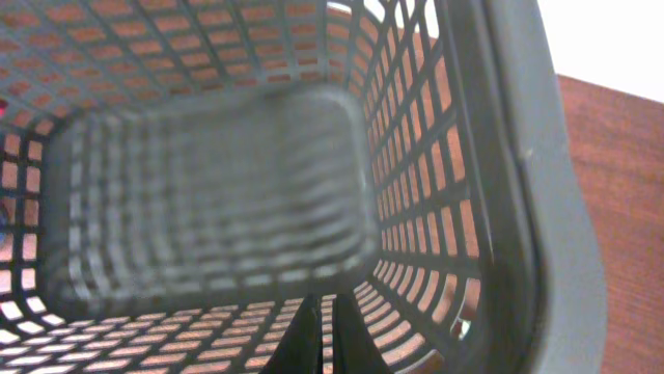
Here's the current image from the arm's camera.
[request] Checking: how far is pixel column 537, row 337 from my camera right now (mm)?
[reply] 110 mm
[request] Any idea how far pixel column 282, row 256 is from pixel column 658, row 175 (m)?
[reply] 0.44 m
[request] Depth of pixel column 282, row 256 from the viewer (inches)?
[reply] 14 in
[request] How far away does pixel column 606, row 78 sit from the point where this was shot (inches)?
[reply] 16 in
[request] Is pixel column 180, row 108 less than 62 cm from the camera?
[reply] Yes
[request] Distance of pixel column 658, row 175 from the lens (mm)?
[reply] 391 mm
